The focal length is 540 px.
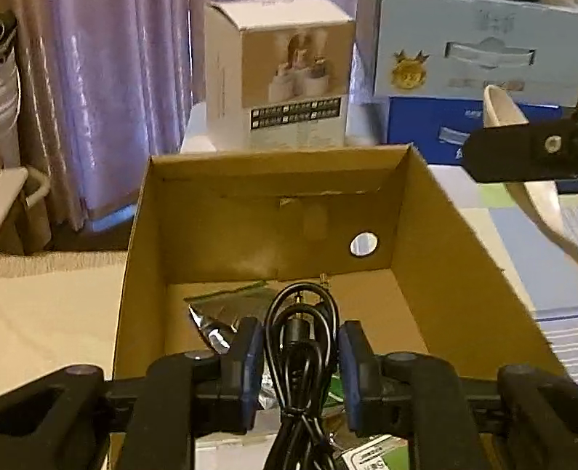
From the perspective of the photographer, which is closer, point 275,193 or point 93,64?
point 275,193

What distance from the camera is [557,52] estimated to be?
0.566 metres

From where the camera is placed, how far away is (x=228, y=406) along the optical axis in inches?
3.91

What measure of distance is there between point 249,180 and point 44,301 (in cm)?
58.5

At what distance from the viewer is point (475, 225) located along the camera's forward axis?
0.562m

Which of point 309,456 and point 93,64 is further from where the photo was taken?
point 93,64

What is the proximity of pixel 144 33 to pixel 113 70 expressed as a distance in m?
0.156

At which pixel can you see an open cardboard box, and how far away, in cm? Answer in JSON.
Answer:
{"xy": [310, 245], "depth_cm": 46.5}

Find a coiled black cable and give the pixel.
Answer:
(302, 377)

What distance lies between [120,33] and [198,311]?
4.405ft

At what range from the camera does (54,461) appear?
0.066m

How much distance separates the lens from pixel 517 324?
27.8cm

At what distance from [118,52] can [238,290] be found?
4.353 ft

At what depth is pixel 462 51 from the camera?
1.874ft

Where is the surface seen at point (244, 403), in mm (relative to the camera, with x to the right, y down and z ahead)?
(-9, 32, 101)

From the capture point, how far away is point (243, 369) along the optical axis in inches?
4.30

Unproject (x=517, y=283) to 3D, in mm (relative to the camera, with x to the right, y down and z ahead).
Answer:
(218, 49, 487)

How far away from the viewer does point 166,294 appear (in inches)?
18.19

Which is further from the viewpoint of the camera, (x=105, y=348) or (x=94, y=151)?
(x=94, y=151)
